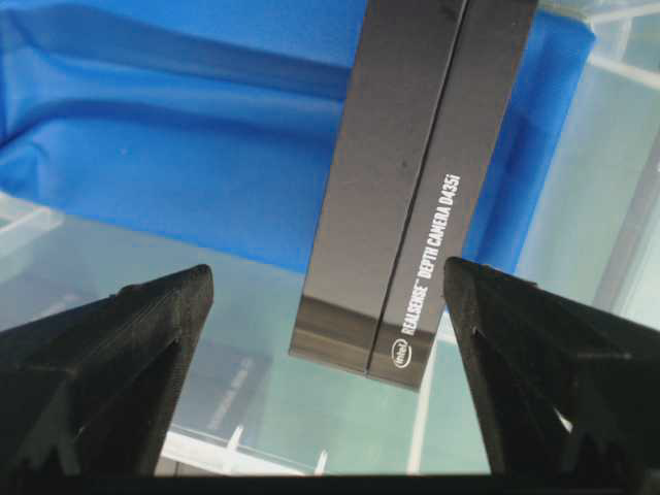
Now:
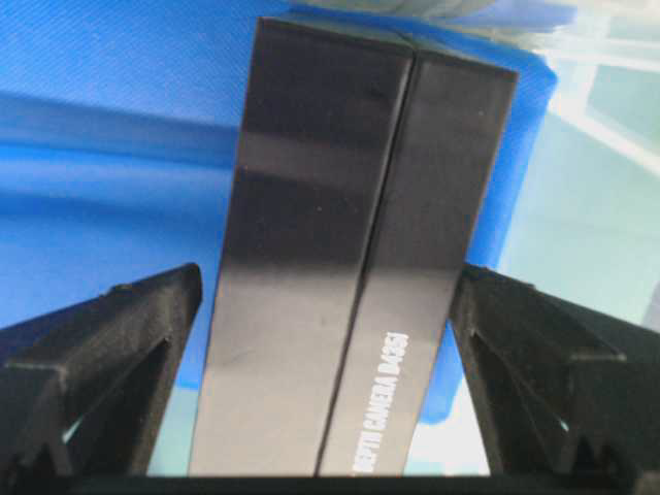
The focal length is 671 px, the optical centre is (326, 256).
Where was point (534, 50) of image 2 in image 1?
[582, 19]
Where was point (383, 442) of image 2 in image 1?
[439, 257]
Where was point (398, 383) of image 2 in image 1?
[451, 212]
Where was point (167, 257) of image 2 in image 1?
[294, 165]
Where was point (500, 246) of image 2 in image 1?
[547, 169]
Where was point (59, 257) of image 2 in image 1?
[217, 162]
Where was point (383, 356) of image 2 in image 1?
[442, 191]
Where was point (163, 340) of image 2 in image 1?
on the gripper
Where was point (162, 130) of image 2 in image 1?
[300, 68]
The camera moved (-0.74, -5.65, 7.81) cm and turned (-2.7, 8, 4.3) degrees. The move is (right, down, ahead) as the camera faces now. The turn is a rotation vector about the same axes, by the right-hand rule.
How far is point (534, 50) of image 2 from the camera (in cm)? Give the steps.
In image 1: (582, 19)
Lens distortion: small
With the camera's turn undone = (582, 19) rotated by (2.7, -8, -4.3) degrees = (464, -22)
Disparity in y = -22 − 50 = -72 px
Pixels from centre = -22 − 256 = -278 px
Depth = (focal length × move down − pixels from centre × move ahead) ÷ disparity = (671 × (-5.65) − (-278) × 7.81) ÷ (-72) = (-3791.15 − (-2171.18)) ÷ (-72) = -1619.97 ÷ (-72) = 22.5 cm
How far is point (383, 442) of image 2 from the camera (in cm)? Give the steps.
In image 1: (439, 257)
Lens distortion: small
With the camera's turn undone = (439, 257) rotated by (2.7, -8, -4.3) degrees = (343, 221)
Disparity in y = 221 − 442 = -221 px
Pixels from centre = 221 − 256 = -35 px
Depth = (focal length × move down − pixels from centre × move ahead) ÷ disparity = (671 × (-5.65) − (-35) × 7.81) ÷ (-221) = (-3791.15 − (-273.35)) ÷ (-221) = -3517.8 ÷ (-221) = 15.9 cm
